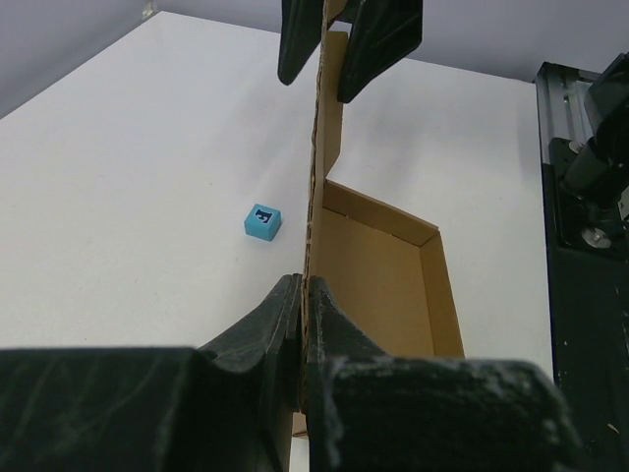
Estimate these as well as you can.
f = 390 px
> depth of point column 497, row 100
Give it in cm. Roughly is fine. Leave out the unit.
59
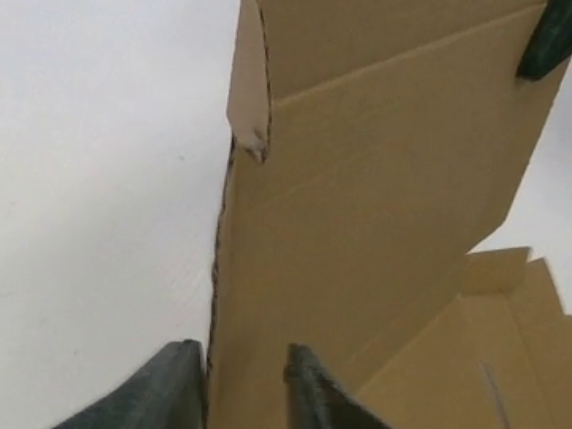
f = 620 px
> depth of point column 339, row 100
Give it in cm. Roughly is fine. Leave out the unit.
15
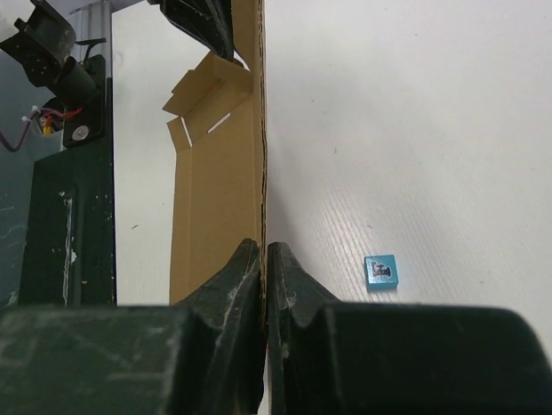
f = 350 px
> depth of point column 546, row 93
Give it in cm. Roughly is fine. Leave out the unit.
40
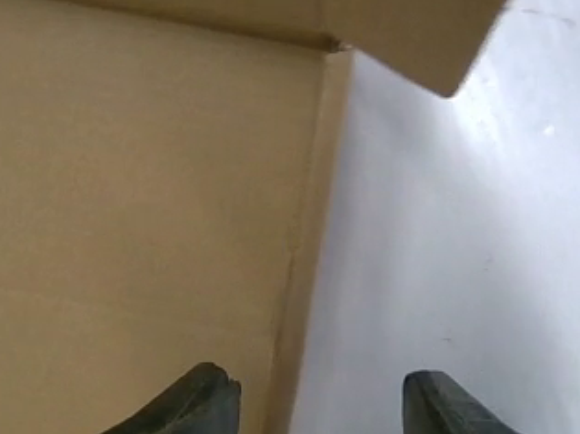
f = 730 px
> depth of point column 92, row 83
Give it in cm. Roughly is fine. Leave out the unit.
18
